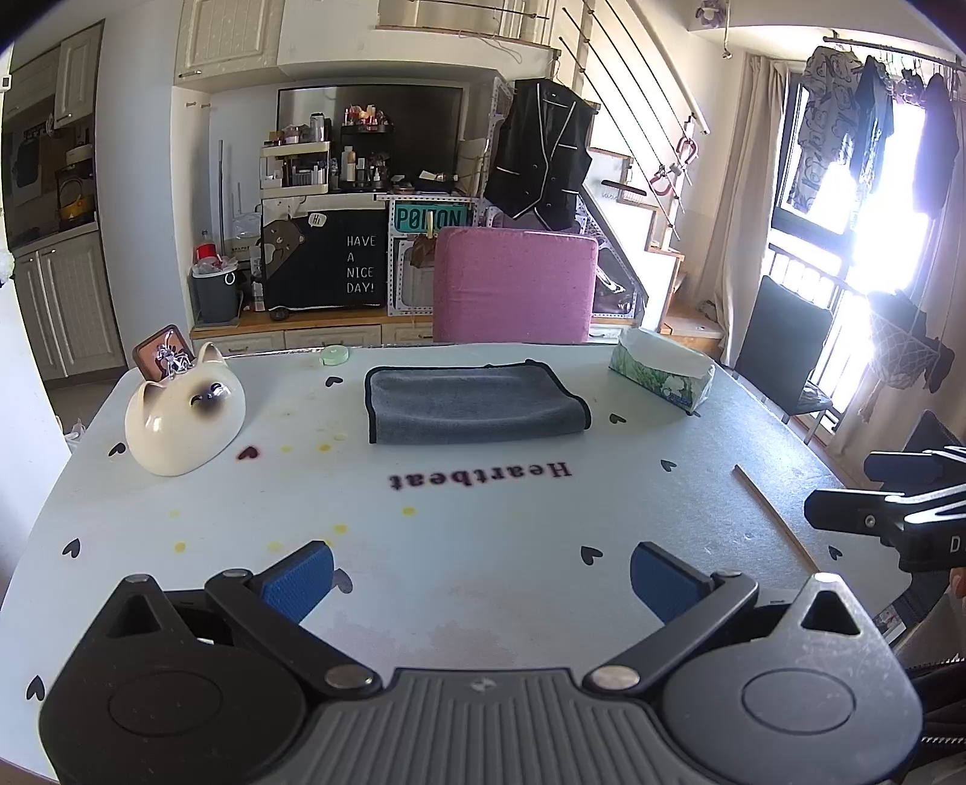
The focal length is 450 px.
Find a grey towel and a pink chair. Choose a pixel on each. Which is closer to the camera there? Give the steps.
Grey towel: pixel (471, 403), depth ≈ 63.9 cm
Pink chair: pixel (514, 290), depth ≈ 191.8 cm
Depths: 63.9 < 191.8
Closer: grey towel
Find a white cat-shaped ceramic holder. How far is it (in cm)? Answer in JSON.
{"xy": [185, 417], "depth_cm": 44.7}
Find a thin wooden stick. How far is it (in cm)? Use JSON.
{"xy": [782, 525], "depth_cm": 50.3}
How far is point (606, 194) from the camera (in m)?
1.947
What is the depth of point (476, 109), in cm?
183.4
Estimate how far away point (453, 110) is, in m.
1.932
